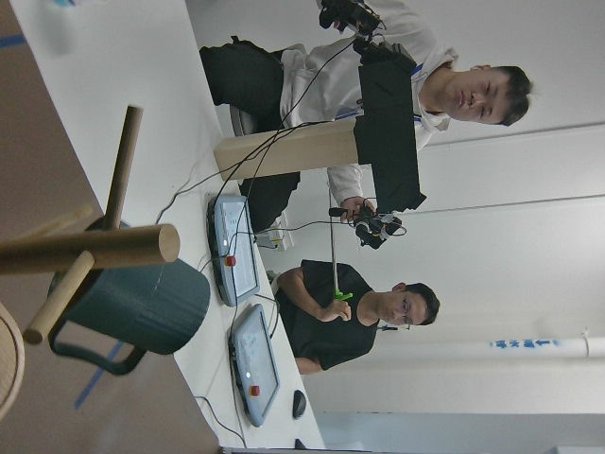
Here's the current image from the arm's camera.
Has pixel (x=581, y=353) got more than 600 cm of space between it and the camera? Nope.
How much further from the camera does pixel (x=232, y=381) appear to be than pixel (x=42, y=284)? [cm] 67.2 cm.
What depth would a depth sensor at the camera report for pixel (x=543, y=205)? [cm] 254.8 cm.
How far does pixel (x=186, y=213) lie from the point of view of this shot? [cm] 105.9 cm.
farther from camera: pixel (x=290, y=107) than pixel (x=120, y=235)? Yep.
Length of the straight line joining pixel (x=232, y=381) and pixel (x=42, y=284)? [cm] 76.5 cm.
